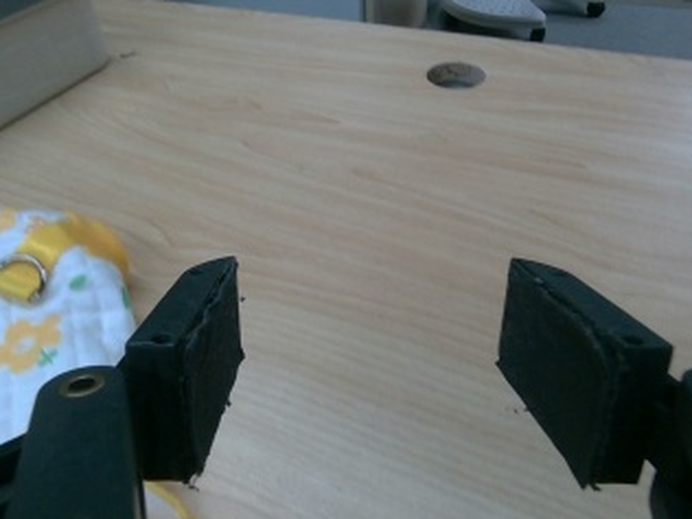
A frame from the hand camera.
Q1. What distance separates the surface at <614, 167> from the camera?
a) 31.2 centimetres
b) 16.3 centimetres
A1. a) 31.2 centimetres

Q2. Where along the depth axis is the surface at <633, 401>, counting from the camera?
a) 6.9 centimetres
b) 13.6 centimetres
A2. a) 6.9 centimetres

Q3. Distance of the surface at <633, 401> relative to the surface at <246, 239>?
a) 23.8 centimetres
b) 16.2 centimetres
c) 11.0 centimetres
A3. a) 23.8 centimetres

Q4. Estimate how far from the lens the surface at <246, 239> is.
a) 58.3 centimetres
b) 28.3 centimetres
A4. b) 28.3 centimetres

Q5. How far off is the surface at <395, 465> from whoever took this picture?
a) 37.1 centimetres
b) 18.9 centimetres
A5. b) 18.9 centimetres

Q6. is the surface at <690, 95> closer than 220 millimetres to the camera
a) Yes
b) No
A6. b) No

